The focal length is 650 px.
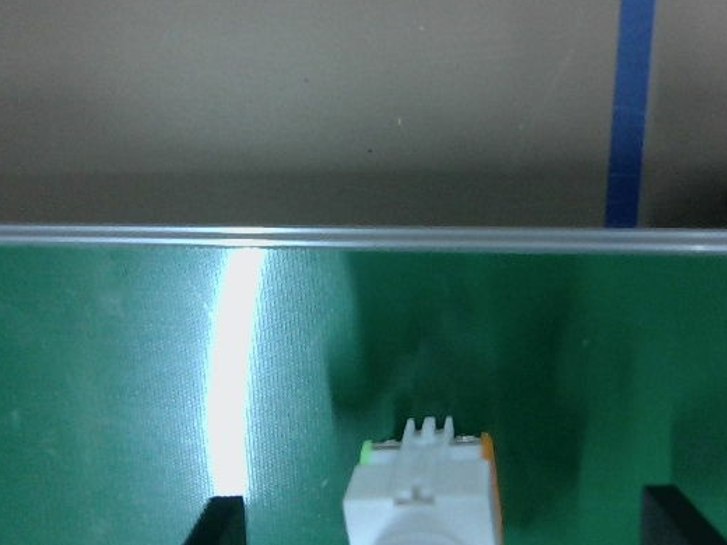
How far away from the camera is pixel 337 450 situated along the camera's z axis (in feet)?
0.56

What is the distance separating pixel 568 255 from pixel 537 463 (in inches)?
2.10

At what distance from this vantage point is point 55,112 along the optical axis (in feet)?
0.78

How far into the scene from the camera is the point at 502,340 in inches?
6.01

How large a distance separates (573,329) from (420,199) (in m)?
0.09

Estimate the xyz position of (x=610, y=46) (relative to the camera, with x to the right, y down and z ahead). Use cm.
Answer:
(7.6, -6.9, 19.4)

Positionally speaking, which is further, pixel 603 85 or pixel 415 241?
pixel 603 85

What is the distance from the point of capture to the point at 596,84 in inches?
7.78

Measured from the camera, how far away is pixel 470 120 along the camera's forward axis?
0.684ft

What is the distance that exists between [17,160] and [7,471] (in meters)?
0.12

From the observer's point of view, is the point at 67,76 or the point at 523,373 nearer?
the point at 523,373

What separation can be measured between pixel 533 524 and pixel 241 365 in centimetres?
8.5

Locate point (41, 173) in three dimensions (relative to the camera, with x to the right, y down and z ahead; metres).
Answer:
(-0.120, -0.037, 0.246)

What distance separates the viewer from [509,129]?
20.7 cm

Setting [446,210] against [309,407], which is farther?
[446,210]

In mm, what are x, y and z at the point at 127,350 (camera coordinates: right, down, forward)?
(-63, 21, 176)

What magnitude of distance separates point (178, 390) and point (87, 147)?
0.11m

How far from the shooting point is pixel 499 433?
159mm

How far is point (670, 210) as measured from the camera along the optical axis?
0.665 feet

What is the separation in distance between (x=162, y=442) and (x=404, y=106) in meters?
0.13

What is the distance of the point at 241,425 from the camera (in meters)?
0.17

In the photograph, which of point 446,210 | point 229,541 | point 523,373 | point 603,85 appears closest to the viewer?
point 229,541

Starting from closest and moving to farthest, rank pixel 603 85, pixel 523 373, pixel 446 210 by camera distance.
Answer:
pixel 523 373
pixel 603 85
pixel 446 210
